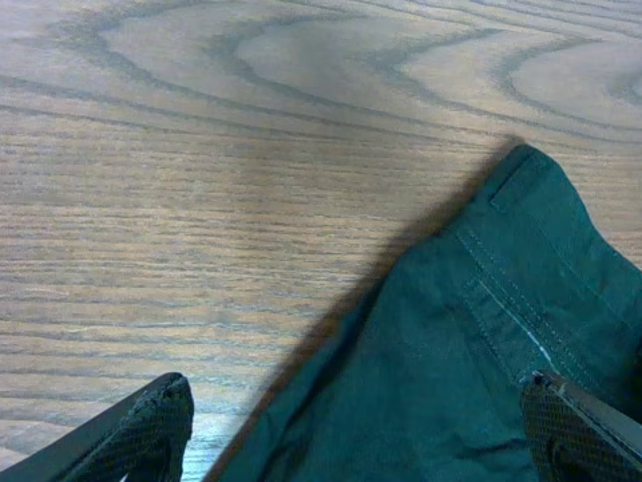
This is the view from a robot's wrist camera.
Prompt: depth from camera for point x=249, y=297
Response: about 27.1 centimeters

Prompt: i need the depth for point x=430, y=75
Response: about 31.2 centimeters

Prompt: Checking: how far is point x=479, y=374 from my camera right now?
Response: about 26.5 centimeters

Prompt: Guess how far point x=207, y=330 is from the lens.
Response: about 26.5 centimeters

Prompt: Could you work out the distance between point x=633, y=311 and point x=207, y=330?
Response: about 28.8 centimeters

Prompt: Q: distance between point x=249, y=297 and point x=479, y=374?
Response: about 15.1 centimeters

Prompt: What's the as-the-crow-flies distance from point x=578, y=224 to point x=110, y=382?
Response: about 31.3 centimeters

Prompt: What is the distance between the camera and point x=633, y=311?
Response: about 28.7 centimeters

